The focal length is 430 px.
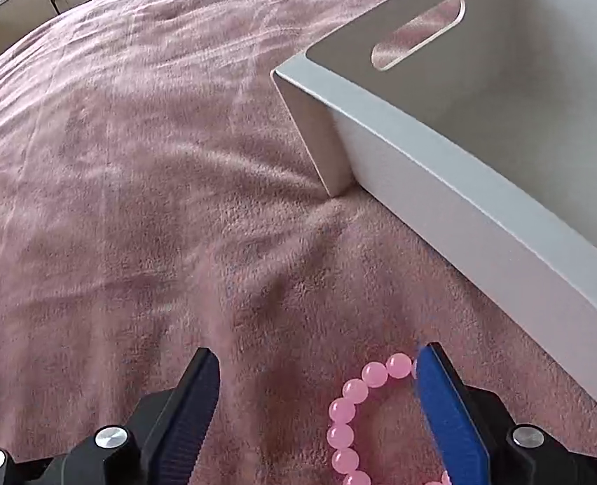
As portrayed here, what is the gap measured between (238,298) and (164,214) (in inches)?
3.50

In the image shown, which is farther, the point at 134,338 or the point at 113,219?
the point at 113,219

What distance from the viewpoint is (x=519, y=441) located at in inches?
2.77

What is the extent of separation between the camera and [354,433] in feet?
0.58

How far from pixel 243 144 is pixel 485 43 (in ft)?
0.59

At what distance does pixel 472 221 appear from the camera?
14.9 centimetres

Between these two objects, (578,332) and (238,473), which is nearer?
(578,332)

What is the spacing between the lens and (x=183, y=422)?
88mm

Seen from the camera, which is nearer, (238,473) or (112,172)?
(238,473)

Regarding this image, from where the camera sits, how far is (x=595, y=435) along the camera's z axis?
0.14 metres

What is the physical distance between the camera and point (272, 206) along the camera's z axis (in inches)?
10.24

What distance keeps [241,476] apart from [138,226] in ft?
0.56

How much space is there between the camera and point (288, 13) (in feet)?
1.29

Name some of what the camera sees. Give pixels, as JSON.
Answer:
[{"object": "pink bead bracelet", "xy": [349, 436]}, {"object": "white tray", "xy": [455, 212]}]

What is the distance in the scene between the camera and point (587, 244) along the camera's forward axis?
100 mm

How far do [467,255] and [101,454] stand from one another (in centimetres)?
16.4

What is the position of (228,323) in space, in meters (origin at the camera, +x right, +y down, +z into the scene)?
(-0.036, 0.042, 0.217)

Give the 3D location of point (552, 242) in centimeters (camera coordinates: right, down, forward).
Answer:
(7.1, 0.0, 10.5)
